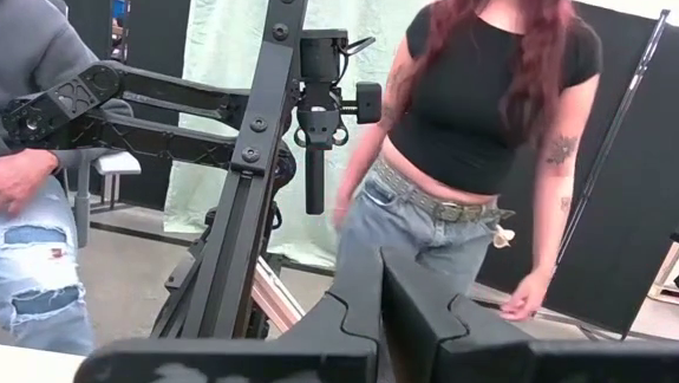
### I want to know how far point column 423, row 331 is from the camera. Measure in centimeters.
Its depth is about 6.6 cm.

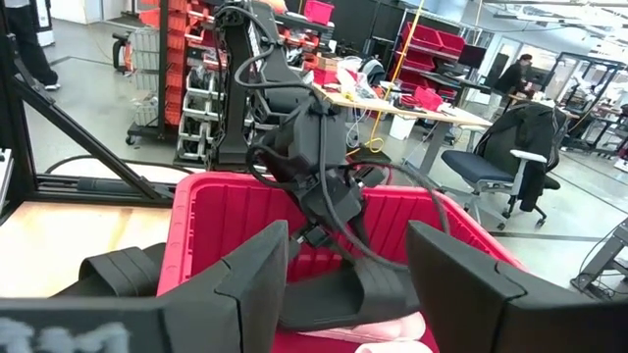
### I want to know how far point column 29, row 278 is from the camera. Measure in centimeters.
Its depth is about 45.7 cm.

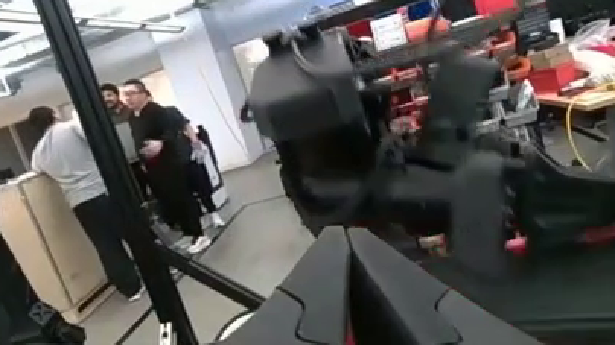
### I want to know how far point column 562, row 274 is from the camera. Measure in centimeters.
Its depth is about 25.3 cm.

